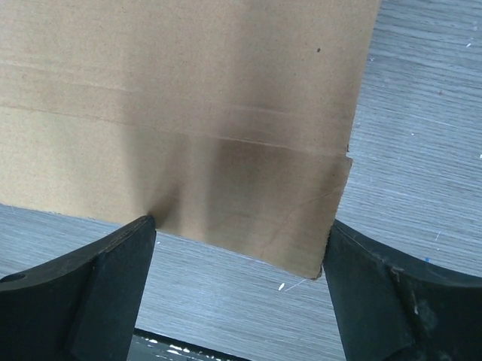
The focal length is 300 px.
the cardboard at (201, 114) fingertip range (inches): 2.2
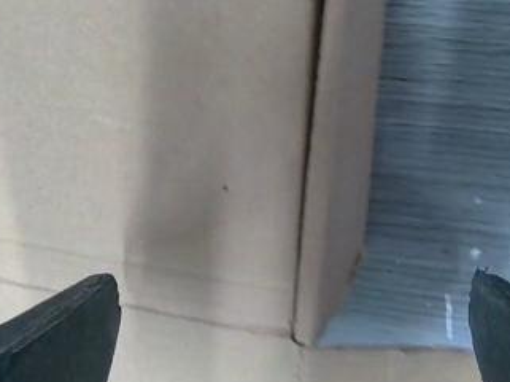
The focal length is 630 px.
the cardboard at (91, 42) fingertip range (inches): 2.9
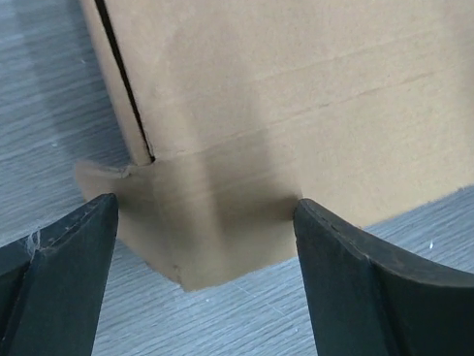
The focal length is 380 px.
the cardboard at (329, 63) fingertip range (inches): 2.9
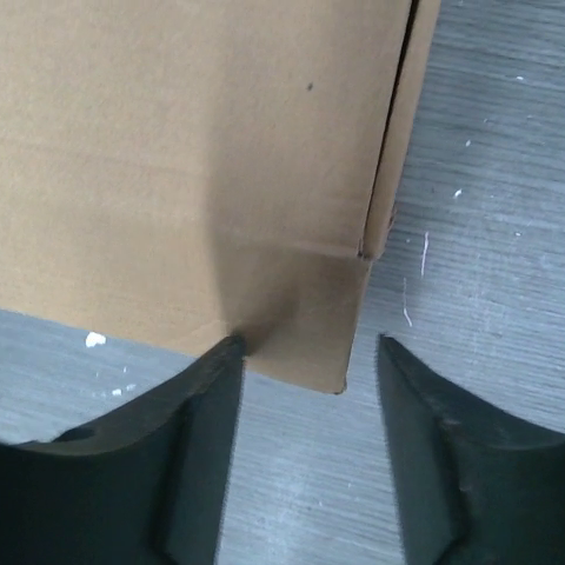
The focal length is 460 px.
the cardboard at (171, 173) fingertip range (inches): 2.6
